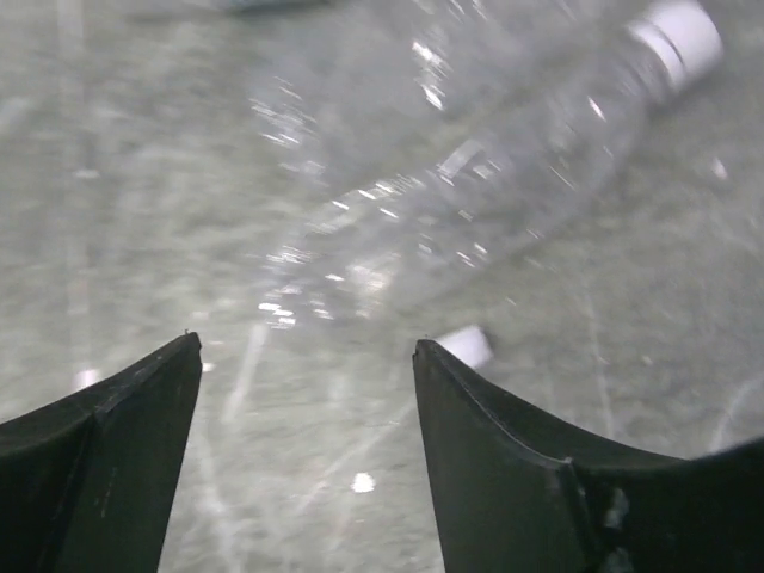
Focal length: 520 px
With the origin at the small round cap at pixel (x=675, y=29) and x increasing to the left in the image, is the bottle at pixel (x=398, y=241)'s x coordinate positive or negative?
positive

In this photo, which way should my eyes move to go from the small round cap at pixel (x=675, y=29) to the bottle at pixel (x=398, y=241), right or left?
left

